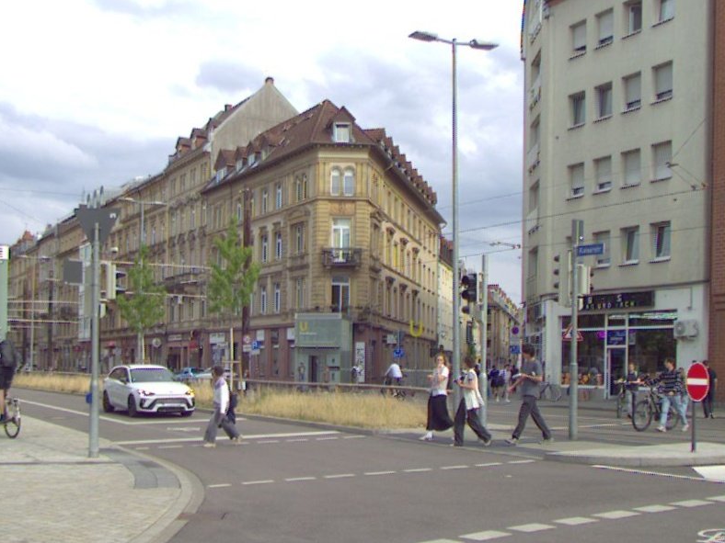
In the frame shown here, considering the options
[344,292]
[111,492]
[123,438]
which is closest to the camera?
[111,492]

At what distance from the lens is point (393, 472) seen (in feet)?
42.4

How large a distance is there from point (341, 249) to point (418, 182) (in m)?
23.4

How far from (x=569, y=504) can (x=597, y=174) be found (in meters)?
32.9

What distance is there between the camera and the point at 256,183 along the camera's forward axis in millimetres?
68237

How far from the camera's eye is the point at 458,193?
21.7m

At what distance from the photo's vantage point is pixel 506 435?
18963 mm

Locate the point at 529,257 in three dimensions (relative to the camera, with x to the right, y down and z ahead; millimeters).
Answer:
(7990, -554, 46641)

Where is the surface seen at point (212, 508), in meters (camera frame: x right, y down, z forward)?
(-1.67, 2.51, 9.79)

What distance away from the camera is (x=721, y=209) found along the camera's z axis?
1381 inches

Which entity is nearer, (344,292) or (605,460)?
(605,460)

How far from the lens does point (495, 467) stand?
1389 cm

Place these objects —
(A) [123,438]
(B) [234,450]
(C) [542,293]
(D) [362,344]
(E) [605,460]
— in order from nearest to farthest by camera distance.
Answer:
1. (E) [605,460]
2. (B) [234,450]
3. (A) [123,438]
4. (C) [542,293]
5. (D) [362,344]

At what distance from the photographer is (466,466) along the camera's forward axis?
1400 centimetres

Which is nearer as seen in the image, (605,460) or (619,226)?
(605,460)

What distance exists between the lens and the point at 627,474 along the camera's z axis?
12964 mm

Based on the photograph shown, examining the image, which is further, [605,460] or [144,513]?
[605,460]

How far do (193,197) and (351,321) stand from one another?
28.6 metres

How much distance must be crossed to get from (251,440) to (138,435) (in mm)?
2844

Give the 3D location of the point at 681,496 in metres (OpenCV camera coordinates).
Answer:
(3.60, 2.50, 10.89)

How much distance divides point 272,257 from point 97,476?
53612mm

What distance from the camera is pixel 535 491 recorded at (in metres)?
11.2

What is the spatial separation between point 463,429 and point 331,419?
5.45 meters
